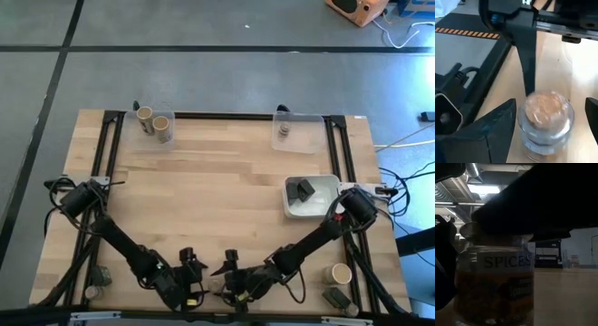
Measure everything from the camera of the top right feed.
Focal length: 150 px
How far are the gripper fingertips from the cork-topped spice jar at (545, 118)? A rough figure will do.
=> Around 2 cm
